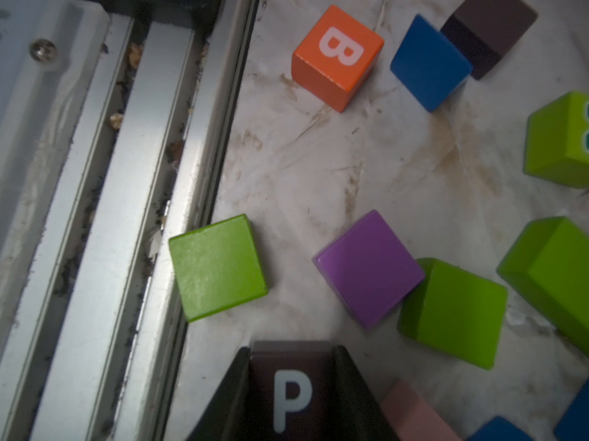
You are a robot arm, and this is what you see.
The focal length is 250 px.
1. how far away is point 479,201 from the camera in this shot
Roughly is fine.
11 centimetres.
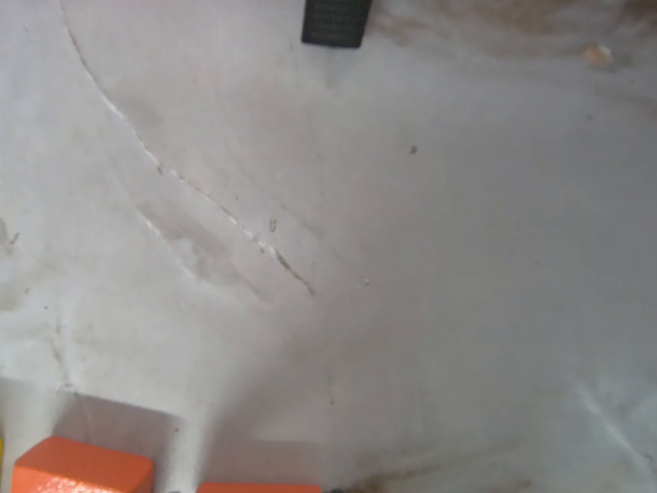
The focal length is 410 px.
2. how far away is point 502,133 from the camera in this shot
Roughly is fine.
10 centimetres.
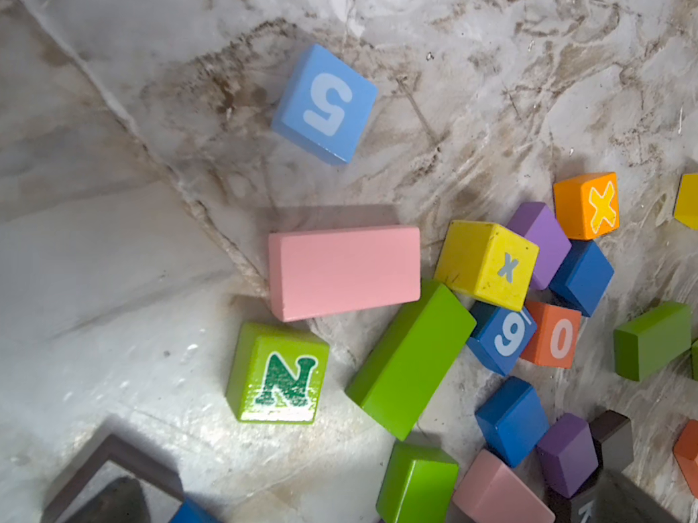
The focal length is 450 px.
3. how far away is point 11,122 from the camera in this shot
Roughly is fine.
14 centimetres.
